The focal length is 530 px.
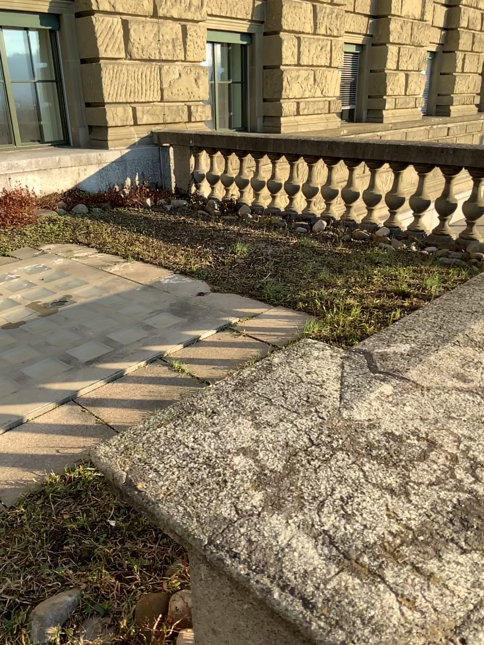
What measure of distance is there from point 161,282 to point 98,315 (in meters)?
0.62

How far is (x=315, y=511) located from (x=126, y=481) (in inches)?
10.0

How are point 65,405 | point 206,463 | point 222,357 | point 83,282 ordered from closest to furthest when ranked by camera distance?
point 206,463, point 65,405, point 222,357, point 83,282

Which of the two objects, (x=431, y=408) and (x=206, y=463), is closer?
(x=206, y=463)

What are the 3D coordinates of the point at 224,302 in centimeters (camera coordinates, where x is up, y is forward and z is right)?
(8, 326, -10)

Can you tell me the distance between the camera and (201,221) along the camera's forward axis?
16.3 ft

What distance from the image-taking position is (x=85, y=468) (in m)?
1.91

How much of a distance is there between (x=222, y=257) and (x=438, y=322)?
3.02 m

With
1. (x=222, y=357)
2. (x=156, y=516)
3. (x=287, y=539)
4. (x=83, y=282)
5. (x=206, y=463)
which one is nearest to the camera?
(x=287, y=539)

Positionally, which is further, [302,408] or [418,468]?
[302,408]

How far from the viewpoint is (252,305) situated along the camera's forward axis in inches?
127

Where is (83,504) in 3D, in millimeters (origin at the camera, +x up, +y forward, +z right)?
(-626, 1771, -524)

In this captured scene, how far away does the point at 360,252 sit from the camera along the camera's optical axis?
405 centimetres

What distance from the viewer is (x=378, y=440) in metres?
0.74

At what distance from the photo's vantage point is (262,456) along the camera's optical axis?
2.35 ft

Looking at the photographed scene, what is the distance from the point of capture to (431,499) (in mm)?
642

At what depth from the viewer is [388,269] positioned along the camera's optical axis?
363 centimetres

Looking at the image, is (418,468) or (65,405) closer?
(418,468)

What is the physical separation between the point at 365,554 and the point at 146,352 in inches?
85.9

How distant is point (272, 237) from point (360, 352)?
140 inches

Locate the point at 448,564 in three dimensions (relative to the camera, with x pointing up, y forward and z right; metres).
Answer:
(-0.26, 0.56, 0.22)

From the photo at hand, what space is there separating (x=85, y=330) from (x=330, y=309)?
1.39 metres

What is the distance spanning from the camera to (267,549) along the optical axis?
597 millimetres
